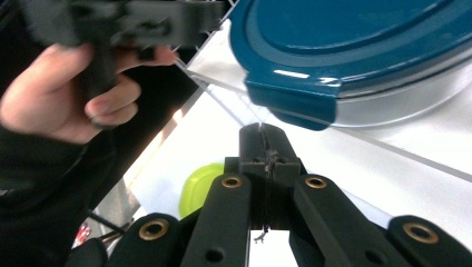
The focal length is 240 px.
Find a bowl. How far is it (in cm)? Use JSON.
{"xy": [203, 186], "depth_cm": 38.2}
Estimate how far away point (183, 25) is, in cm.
13.6
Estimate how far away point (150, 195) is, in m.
0.522
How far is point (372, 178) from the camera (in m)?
0.304
